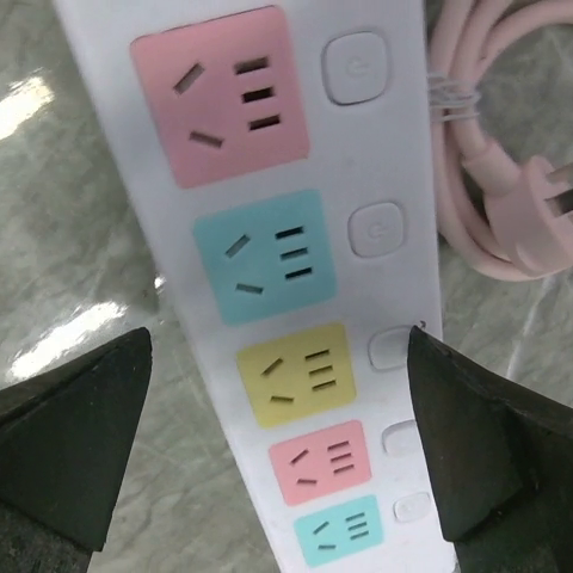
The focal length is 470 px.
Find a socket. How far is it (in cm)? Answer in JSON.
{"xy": [260, 154], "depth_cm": 11.3}
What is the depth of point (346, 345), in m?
0.14
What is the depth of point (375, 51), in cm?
10.7
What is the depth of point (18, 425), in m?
0.08
